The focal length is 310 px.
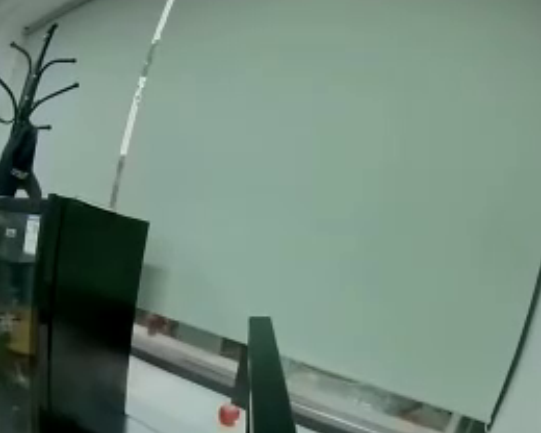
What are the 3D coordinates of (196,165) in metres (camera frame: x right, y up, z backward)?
(-0.298, 0.214, -1.330)

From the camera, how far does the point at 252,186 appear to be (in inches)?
47.70

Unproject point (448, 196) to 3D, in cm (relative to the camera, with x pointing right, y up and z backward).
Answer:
(55.7, 9.0, -95.6)

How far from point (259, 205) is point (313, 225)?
0.721 feet

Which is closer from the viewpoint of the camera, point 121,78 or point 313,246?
point 313,246

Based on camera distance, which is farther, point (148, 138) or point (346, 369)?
point (148, 138)

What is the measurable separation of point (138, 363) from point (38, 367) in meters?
0.692

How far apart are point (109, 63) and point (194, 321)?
152.9 centimetres

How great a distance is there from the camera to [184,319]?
1208 mm

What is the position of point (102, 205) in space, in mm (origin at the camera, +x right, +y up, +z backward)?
(-819, 94, -1510)

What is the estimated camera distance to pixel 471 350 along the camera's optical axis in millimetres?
815

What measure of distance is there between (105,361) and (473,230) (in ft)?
4.241

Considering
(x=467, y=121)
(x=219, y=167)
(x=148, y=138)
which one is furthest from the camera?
(x=148, y=138)

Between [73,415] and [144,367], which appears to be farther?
[144,367]

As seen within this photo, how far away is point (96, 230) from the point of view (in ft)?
2.932

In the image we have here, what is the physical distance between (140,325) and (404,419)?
150.8cm

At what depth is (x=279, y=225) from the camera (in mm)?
1136

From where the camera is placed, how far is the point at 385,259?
0.979 m

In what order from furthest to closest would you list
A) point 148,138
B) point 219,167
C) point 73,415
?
point 148,138, point 219,167, point 73,415

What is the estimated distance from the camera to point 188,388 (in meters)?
1.177

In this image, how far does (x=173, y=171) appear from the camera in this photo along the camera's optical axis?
1.370m

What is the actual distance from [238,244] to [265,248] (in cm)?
11.1

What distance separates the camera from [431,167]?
0.996 m
